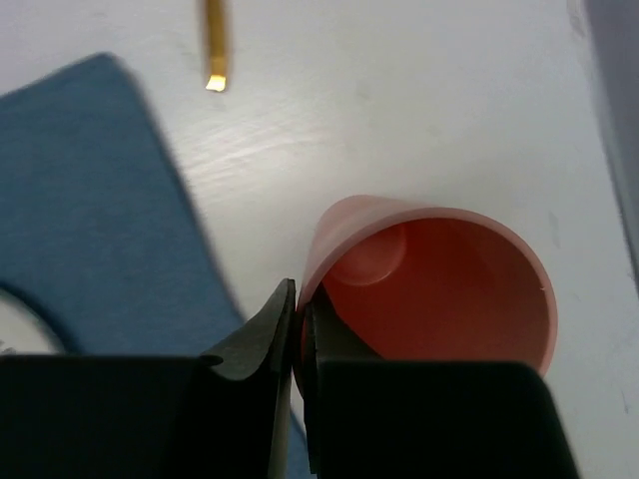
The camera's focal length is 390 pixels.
From this vantage point, how far off is the point at <595, 244>?
A: 7.2 inches
B: 12.4 inches
Answer: B
Is it the case that the point at <610, 273> lies farther from the camera than the point at <132, 40>?
A: No
B: Yes
Answer: B
Range to the point at <146, 228>?
A: 11.5 inches
B: 20.5 inches
Answer: A
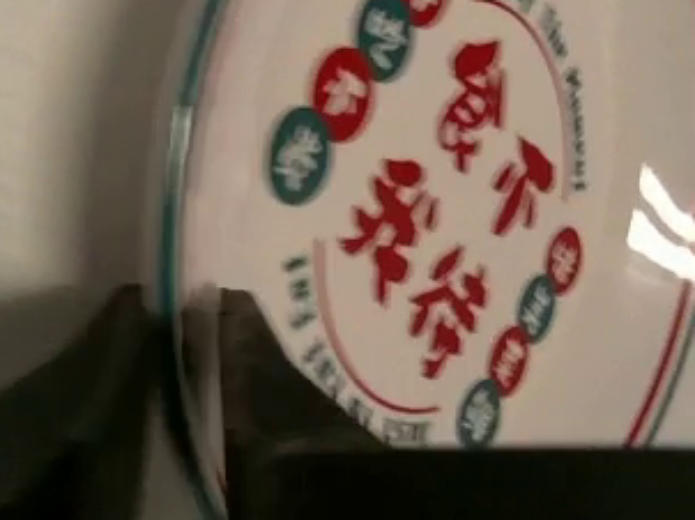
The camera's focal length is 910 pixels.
From this vantage point, how far off is the point at <215, 70>?
A: 11.1 inches
B: 5.7 inches
C: 2.9 inches
D: 21.9 inches
Answer: B
Is it the case that the point at <567, 390> lies farther from the camera than the point at <459, 387>?
A: Yes
B: No
Answer: A
Range to the point at <256, 274>?
A: 23.3 inches
B: 15.2 inches
C: 10.0 inches
D: 6.5 inches
Answer: D
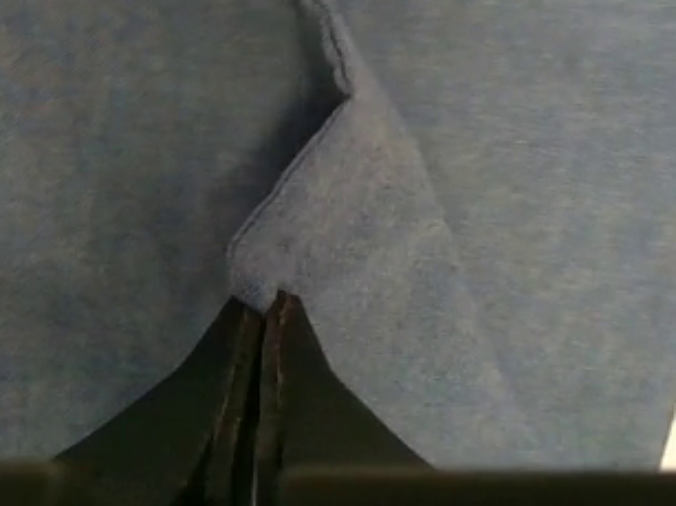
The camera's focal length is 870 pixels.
From this vantage point, how far off is the point at <122, 302>?
A: 3.6 inches
B: 2.2 inches
C: 5.9 inches
Answer: C
Is it the case that the point at <296, 364> lies farther from the camera than the point at <509, 188>?
A: No
B: Yes
Answer: A
Range to the point at <234, 258>?
A: 5.9 inches
B: 17.0 inches
C: 10.0 inches
D: 3.4 inches
Answer: A
